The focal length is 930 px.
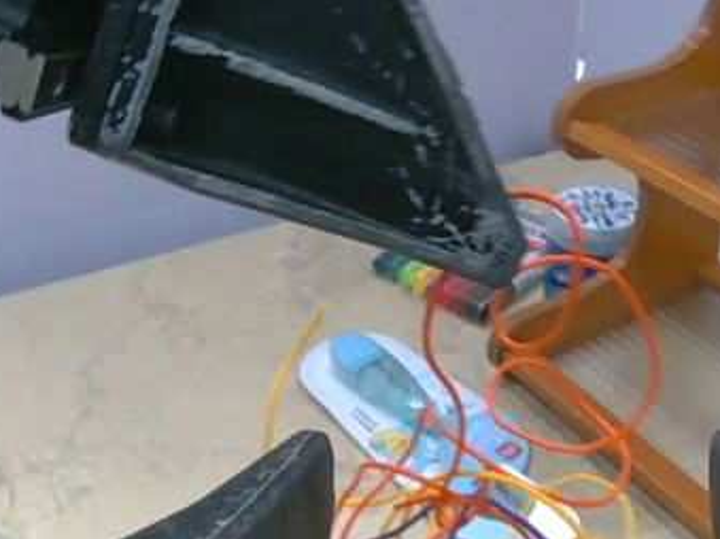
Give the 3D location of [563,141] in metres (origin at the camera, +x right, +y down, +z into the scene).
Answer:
(0.109, -0.069, 0.491)

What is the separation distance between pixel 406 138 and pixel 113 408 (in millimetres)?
430

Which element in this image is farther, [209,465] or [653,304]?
[653,304]

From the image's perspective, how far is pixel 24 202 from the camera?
70.8 centimetres

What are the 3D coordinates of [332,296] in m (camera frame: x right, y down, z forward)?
(-0.017, 0.019, 0.653)

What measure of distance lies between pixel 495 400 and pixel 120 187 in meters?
0.344

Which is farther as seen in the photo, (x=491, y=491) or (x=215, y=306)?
(x=215, y=306)

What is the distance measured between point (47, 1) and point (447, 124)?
0.070 meters

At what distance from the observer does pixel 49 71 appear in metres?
0.157

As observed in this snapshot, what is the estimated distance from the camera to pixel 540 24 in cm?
82.1

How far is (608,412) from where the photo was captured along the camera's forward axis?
492mm

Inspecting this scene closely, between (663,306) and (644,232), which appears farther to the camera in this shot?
(663,306)

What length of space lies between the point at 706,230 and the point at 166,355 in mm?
360

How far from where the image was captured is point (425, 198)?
185 mm

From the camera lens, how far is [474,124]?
0.183 m

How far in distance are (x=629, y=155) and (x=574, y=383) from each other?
0.138 m

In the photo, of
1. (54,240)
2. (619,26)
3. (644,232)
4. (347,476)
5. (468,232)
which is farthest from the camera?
(619,26)

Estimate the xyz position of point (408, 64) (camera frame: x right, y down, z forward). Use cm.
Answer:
(1.0, -3.8, 17.7)

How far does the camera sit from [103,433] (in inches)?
21.66

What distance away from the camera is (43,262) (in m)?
0.733

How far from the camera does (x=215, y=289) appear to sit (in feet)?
2.199

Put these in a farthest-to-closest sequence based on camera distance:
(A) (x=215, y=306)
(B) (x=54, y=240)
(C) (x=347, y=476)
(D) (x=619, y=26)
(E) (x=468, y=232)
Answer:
(D) (x=619, y=26) > (B) (x=54, y=240) > (A) (x=215, y=306) > (C) (x=347, y=476) > (E) (x=468, y=232)

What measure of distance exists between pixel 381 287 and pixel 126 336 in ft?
0.554
